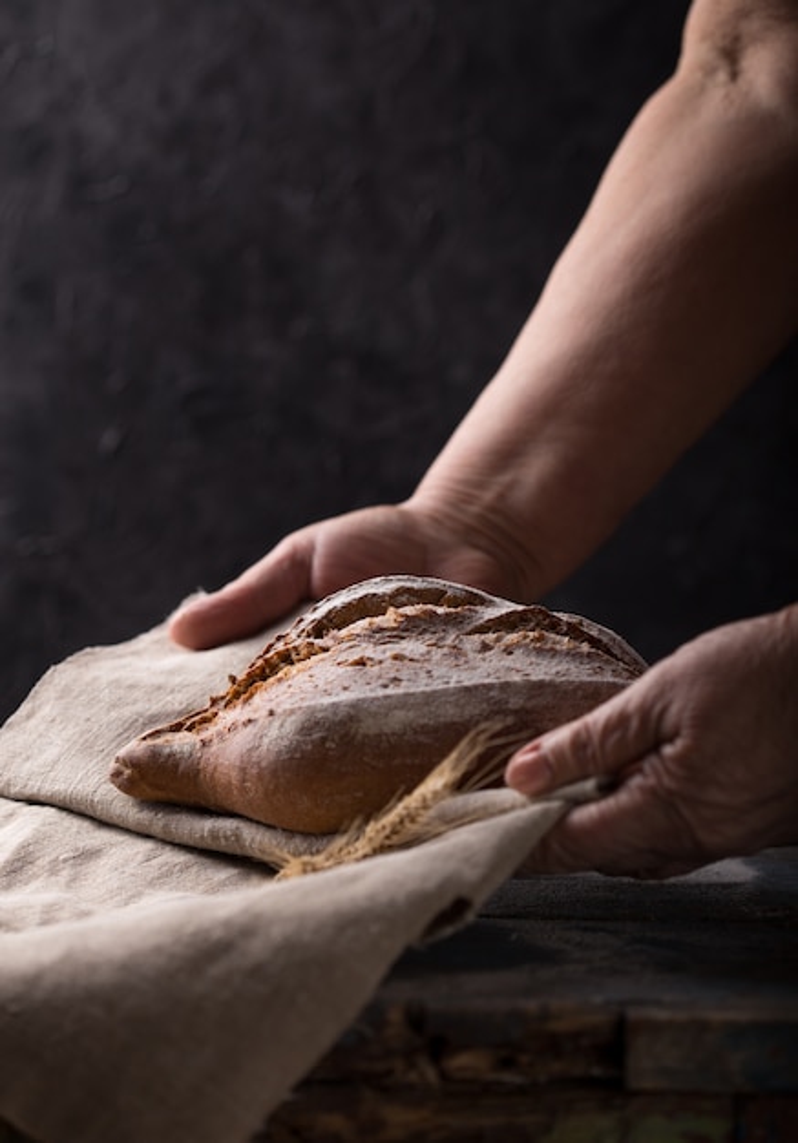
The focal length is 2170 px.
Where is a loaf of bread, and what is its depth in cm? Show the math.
Position in the image: (375, 703)
Opposite edges: (115, 784), (609, 630)
Apparent size = sqrt((609 - 115)**2 + (784 - 630)**2) = 517 px
Physical size ~ 21.8 cm
Distance = focal length * physical size / apparent size = 2170 * 21.8 / 517 = 91.5 cm
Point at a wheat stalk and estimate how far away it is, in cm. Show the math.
Position in the image: (417, 804)
Opposite edges: (276, 879), (526, 734)
Apparent size = sqrt((526 - 276)**2 + (879 - 734)**2) = 289 px
Physical size ~ 11.2 cm
Distance = focal length * physical size / apparent size = 2170 * 11.2 / 289 = 84.1 cm
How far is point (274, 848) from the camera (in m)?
0.909
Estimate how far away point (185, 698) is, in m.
1.124
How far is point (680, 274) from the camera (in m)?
1.319
